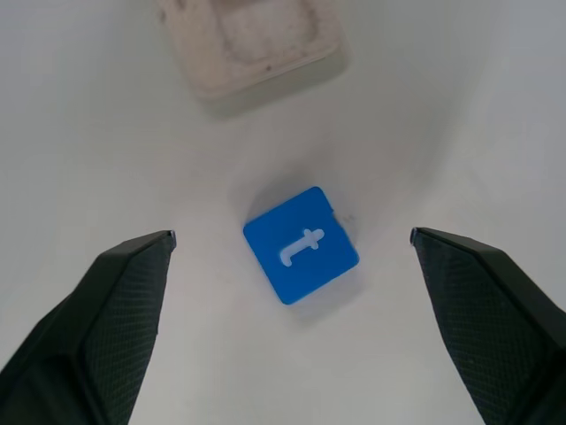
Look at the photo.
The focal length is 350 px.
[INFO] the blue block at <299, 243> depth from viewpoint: 12.7 cm.
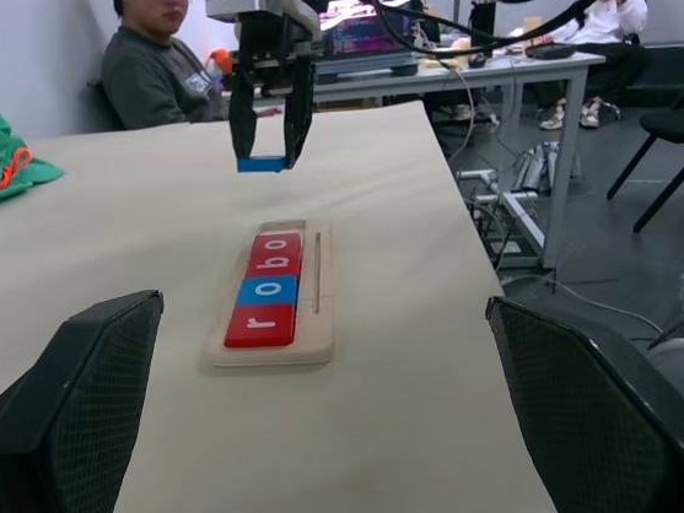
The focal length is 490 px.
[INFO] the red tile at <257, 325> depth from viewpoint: 22.7 cm.
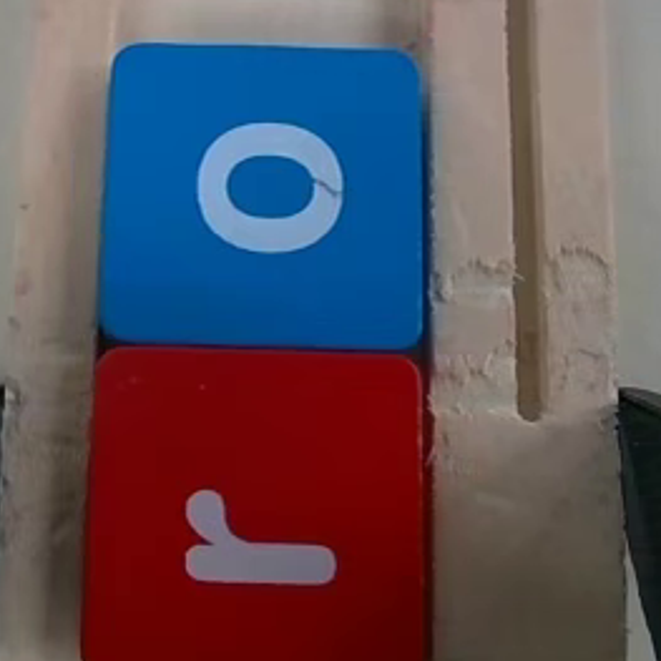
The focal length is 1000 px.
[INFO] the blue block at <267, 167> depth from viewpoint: 9.9 cm.
